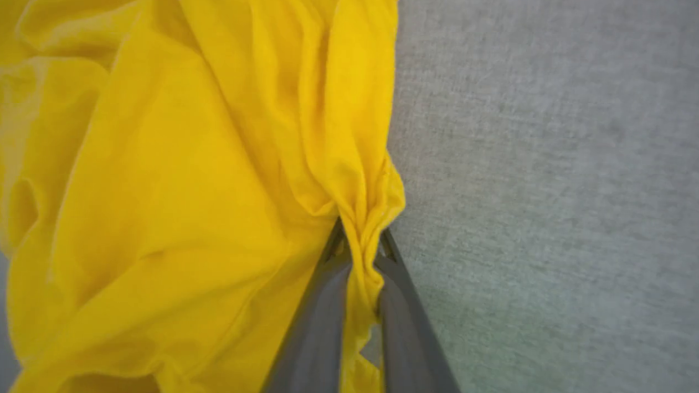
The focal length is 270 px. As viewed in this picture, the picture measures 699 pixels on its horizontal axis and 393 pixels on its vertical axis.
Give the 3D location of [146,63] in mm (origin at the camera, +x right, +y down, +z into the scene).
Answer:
(-77, -51, 100)

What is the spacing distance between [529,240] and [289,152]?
0.274ft

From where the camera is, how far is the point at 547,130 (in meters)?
0.08

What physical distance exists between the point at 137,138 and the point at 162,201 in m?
0.03

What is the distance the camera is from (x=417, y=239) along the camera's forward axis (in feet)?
0.31

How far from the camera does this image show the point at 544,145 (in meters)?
0.08

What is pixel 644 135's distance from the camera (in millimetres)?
77

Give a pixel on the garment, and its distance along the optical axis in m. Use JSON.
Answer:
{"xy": [178, 191], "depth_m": 0.100}

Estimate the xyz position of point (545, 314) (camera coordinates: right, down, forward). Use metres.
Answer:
(0.062, 0.037, 0.085)

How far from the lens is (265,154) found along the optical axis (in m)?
0.10

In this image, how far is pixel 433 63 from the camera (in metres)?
0.09

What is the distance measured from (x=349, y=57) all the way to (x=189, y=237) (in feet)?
0.28

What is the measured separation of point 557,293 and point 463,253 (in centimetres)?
3.0

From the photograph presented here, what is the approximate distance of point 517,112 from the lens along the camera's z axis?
0.282ft

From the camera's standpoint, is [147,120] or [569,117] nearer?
[569,117]

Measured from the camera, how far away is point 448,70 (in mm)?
91
